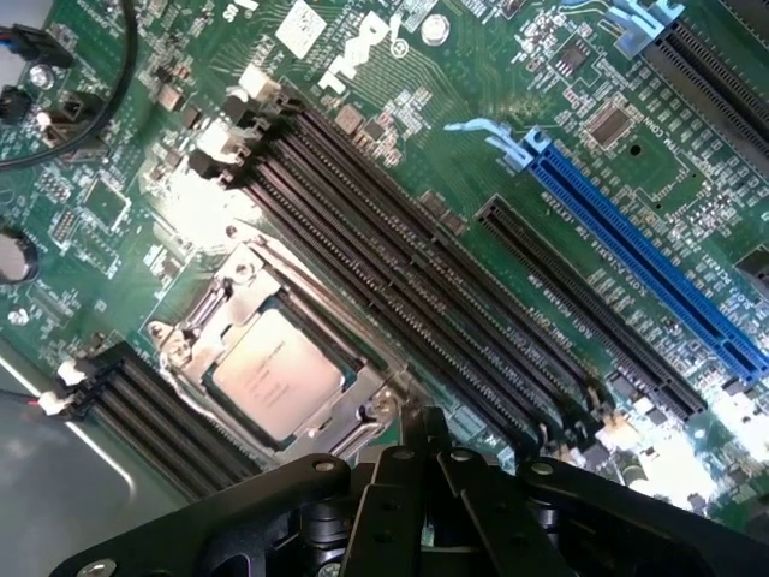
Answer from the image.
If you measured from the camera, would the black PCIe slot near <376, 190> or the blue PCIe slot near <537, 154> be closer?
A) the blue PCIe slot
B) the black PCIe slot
A
